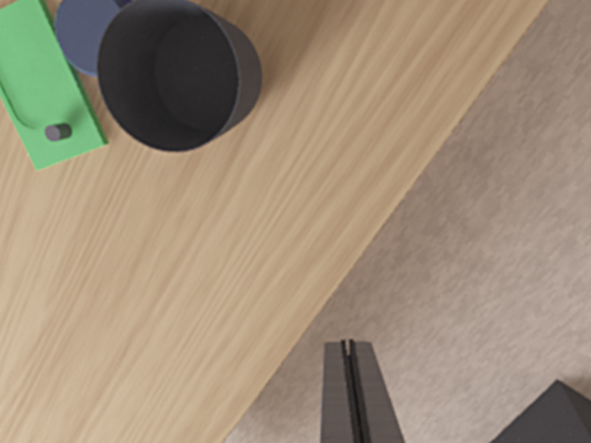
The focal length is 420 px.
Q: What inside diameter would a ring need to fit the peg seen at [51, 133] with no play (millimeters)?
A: 19
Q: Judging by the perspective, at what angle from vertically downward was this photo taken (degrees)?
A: 23
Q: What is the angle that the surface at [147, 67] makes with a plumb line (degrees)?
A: 5
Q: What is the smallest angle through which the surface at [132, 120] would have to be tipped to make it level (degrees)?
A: 87
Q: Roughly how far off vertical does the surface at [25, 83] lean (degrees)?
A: 90
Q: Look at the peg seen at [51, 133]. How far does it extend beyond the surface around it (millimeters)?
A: 19
